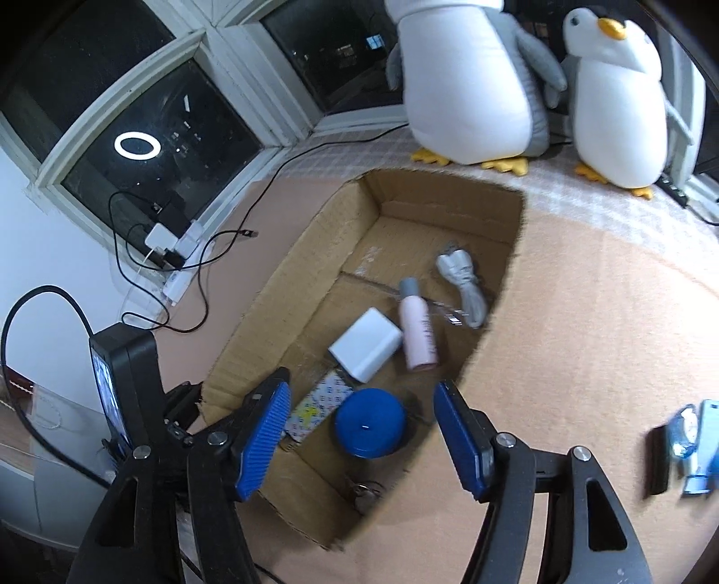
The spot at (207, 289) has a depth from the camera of 0.38 m.
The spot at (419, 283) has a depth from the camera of 0.22 m.
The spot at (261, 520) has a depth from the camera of 0.18 m.
